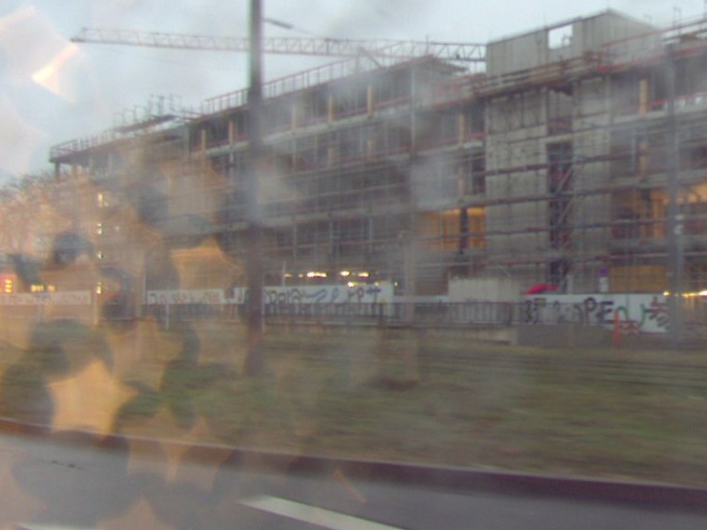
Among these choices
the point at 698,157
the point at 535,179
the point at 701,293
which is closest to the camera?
the point at 701,293

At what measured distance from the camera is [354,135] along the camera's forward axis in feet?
257

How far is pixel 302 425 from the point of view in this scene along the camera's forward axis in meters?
10.7

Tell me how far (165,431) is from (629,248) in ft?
157

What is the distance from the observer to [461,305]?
57470mm

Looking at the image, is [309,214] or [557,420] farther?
[309,214]

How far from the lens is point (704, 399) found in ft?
47.1

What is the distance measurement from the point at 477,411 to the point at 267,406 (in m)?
2.72

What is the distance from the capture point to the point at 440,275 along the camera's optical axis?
72.4m

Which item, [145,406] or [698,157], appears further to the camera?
[698,157]

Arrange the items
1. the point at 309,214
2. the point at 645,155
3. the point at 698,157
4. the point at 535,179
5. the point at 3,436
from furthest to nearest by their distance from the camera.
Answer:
1. the point at 309,214
2. the point at 535,179
3. the point at 698,157
4. the point at 645,155
5. the point at 3,436

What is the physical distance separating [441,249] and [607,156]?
1645cm

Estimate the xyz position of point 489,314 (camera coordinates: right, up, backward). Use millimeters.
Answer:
(8243, -2897, -55486)

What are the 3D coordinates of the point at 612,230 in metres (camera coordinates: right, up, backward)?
(15.53, 2.03, -53.93)

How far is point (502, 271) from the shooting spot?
62.9 meters

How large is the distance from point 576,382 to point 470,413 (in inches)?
264

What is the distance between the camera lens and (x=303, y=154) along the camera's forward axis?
79.9 m

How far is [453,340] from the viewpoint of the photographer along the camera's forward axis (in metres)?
39.5

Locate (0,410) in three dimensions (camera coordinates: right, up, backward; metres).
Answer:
(-4.29, -1.77, -12.80)

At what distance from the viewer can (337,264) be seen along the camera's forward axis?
78489 mm

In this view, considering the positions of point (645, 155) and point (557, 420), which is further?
point (645, 155)

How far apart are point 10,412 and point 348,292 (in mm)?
53196

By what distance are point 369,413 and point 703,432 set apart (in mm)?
4106
